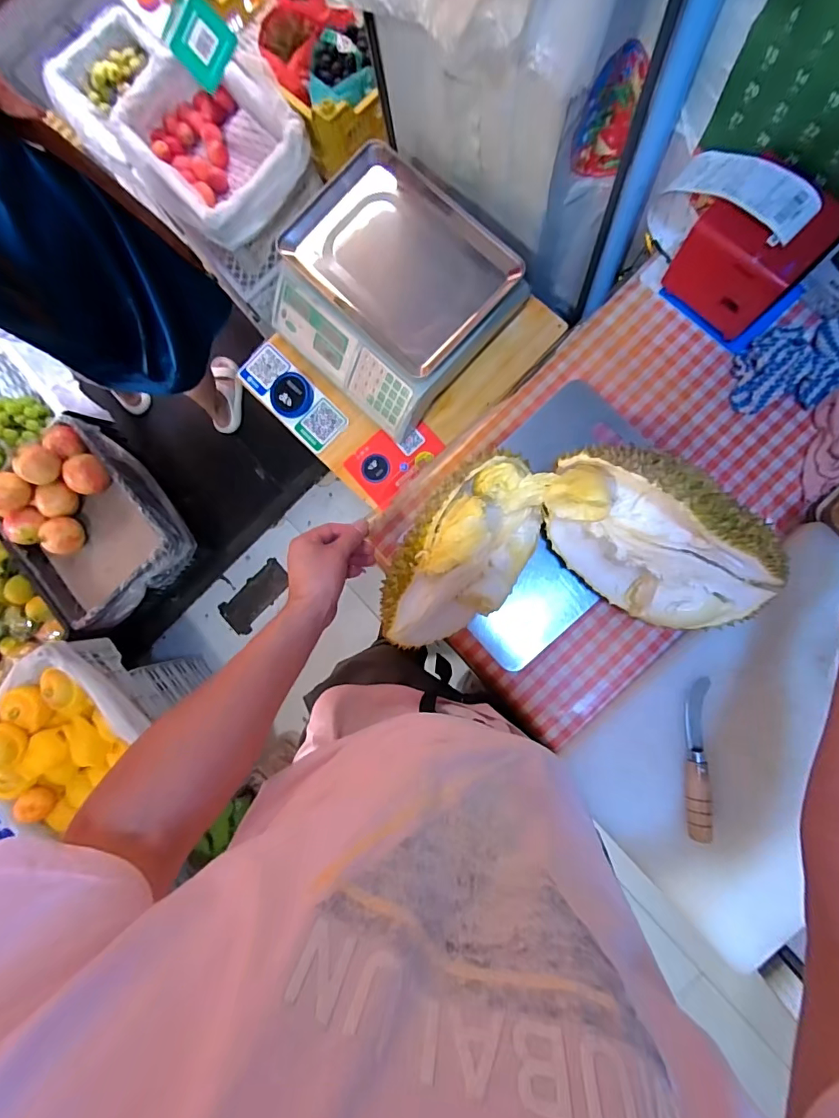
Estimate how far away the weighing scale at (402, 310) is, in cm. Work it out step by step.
Opposite edges: (302, 211), (471, 362)
Real span ≈ 37.1 cm
Span in the image = √((471 - 302)² + (362 - 211)²) = 227 px
Focal length ≈ 470 px
Depth = focal length · real span / span in the image = 470 · 37.1 / 227 = 76.8 cm
